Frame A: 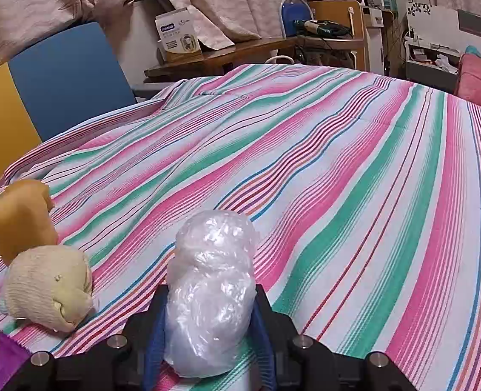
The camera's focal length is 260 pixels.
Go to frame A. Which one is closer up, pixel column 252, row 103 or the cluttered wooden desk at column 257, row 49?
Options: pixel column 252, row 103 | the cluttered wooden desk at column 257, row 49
pixel column 252, row 103
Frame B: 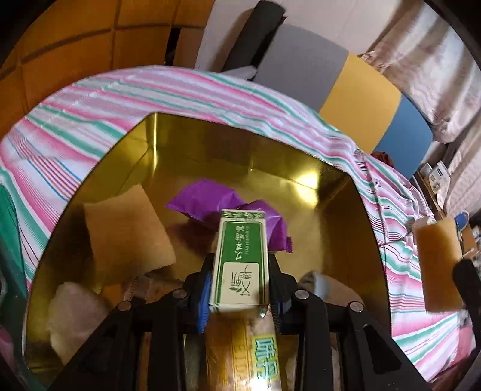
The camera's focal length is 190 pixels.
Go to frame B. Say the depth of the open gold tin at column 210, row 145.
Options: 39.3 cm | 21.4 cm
21.4 cm
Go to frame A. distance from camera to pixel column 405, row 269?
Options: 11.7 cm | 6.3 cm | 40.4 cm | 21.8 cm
11.7 cm
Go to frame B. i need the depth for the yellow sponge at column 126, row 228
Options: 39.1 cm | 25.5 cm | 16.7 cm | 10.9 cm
10.9 cm
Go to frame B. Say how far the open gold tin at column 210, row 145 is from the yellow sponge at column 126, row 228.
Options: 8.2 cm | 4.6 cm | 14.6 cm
14.6 cm
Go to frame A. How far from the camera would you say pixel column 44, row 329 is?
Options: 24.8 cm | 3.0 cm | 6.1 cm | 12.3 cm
12.3 cm
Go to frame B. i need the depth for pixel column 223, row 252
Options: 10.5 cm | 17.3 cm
10.5 cm
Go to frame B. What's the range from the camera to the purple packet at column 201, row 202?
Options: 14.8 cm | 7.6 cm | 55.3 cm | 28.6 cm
14.8 cm
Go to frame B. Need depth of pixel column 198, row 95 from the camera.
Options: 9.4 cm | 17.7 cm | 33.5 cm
33.5 cm
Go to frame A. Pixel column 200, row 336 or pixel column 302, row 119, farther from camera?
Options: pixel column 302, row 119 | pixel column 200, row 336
pixel column 302, row 119
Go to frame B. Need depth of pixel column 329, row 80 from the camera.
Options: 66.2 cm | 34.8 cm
66.2 cm
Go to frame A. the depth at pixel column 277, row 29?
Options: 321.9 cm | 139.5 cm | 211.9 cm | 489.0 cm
139.5 cm
